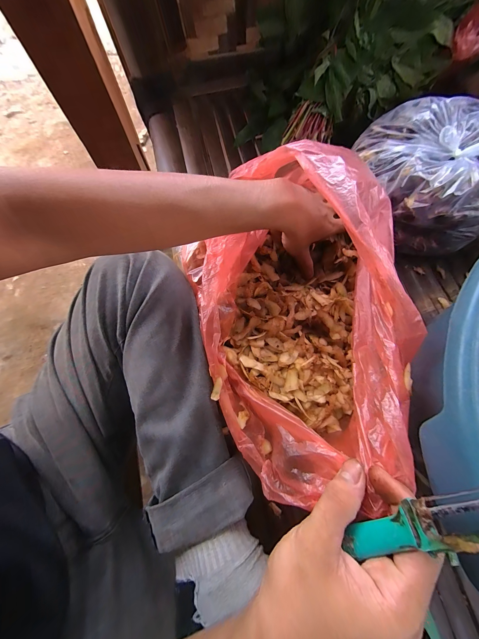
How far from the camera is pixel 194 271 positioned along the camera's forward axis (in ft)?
1.046

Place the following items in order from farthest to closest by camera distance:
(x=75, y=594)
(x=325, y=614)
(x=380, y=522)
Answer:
(x=75, y=594)
(x=380, y=522)
(x=325, y=614)

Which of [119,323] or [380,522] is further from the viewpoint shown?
[119,323]

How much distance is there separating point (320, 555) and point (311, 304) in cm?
24.6

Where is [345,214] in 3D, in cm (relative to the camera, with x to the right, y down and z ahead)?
(9.2, -9.0, 20.2)

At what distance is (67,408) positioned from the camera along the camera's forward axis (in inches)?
11.98

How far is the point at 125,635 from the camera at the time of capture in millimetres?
282

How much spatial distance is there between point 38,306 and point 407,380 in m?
1.223

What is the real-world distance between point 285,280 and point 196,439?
0.238 metres

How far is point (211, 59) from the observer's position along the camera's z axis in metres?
0.449

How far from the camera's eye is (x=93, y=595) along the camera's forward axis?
27.3 centimetres

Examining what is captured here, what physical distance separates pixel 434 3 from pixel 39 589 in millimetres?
874

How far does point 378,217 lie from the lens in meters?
0.235

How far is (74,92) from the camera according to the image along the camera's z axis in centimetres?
54.2

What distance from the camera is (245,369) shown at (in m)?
0.264

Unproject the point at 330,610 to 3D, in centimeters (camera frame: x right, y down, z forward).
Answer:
(4.8, 15.5, 12.4)

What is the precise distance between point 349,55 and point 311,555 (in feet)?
1.973

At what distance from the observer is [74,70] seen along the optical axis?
1.677ft

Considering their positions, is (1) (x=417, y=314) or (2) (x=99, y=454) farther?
(2) (x=99, y=454)

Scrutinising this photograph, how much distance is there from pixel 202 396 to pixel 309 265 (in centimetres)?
23.5

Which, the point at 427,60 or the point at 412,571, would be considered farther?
the point at 427,60

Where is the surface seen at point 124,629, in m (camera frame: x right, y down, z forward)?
(-0.139, 0.376, 0.284)

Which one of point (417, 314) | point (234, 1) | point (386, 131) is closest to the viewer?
point (417, 314)
